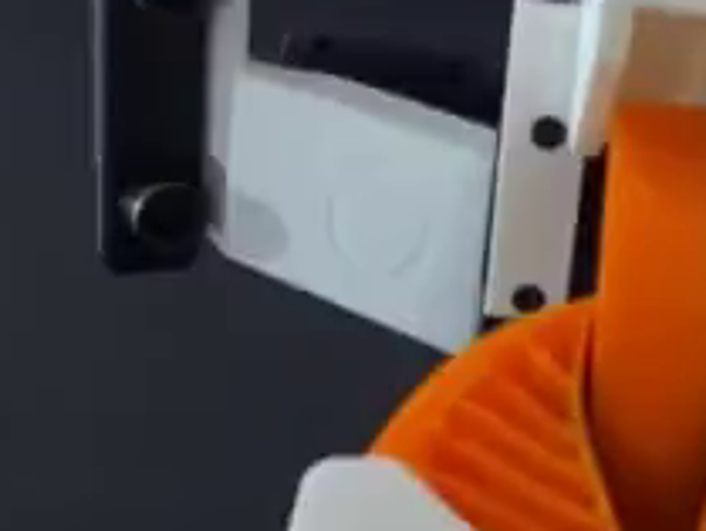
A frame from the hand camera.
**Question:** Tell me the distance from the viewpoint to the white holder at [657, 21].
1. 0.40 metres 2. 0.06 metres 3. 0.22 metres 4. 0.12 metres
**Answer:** 3

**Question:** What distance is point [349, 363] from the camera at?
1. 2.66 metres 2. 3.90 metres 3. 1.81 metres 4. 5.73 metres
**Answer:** 1

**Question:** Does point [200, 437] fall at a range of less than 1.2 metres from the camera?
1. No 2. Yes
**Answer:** 1

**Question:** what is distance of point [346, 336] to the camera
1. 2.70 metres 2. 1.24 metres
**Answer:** 1

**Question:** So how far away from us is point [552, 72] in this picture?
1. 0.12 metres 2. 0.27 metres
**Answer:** 2

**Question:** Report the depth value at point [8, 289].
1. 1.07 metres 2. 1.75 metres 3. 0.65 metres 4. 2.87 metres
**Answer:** 4

